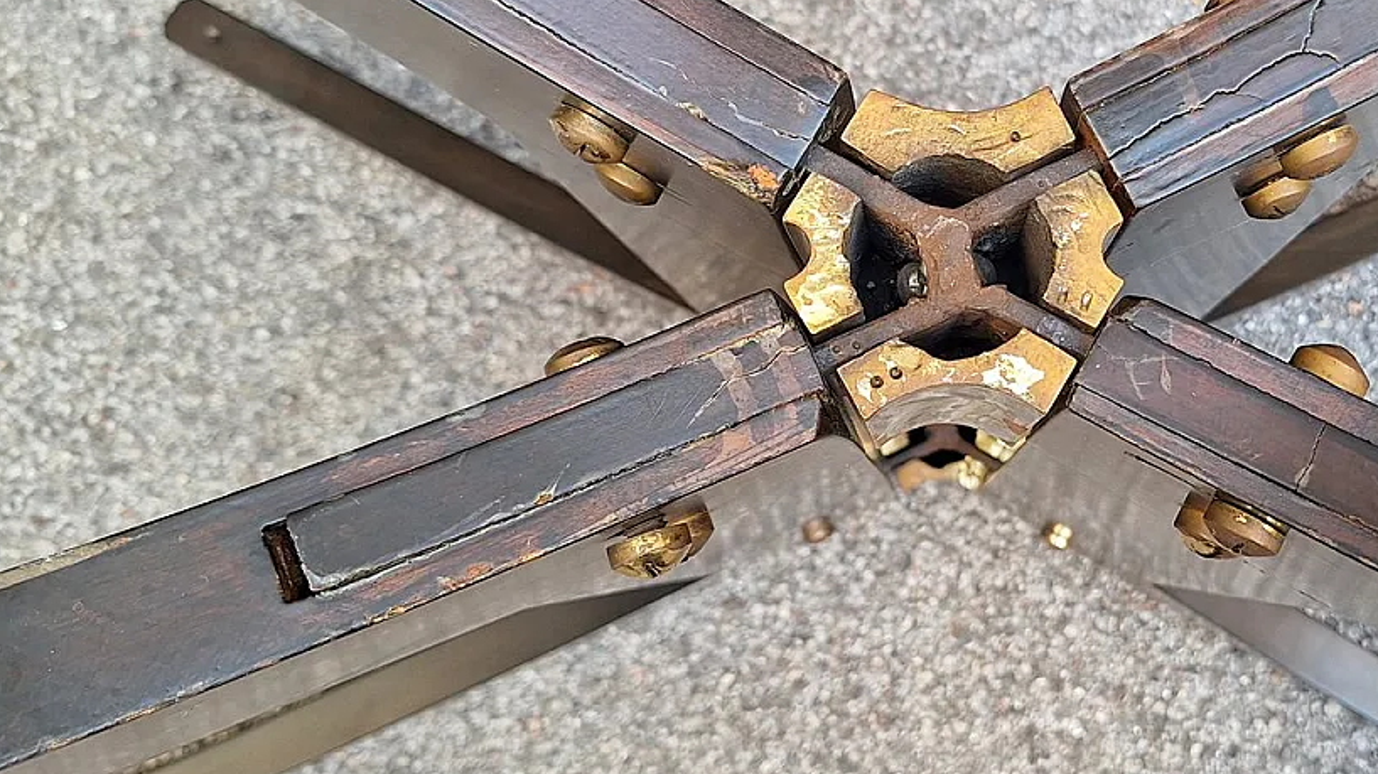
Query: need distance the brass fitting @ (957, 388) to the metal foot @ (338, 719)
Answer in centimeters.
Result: My estimate is 24.2 cm.
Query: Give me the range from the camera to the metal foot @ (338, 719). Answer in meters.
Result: About 0.515 m.
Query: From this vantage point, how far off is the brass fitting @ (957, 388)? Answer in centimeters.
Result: Approximately 36.4 cm.
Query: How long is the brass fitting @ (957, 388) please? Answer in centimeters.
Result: around 4.3 cm
